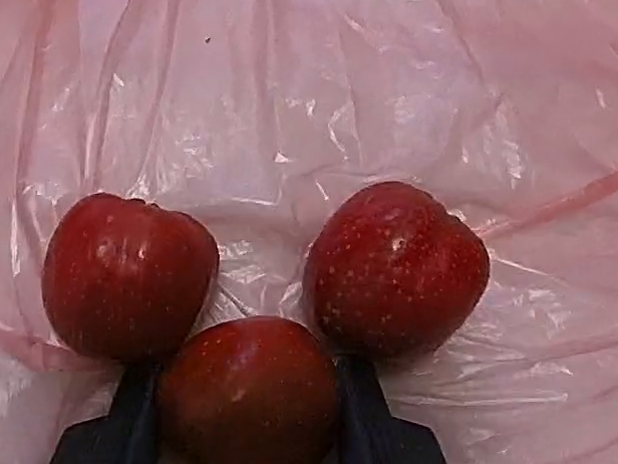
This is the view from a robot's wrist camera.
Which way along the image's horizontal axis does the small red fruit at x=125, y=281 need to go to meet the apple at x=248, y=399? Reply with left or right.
Right.
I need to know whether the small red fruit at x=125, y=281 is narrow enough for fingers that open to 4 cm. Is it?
Yes.
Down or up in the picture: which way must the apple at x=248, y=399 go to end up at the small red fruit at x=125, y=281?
Up.
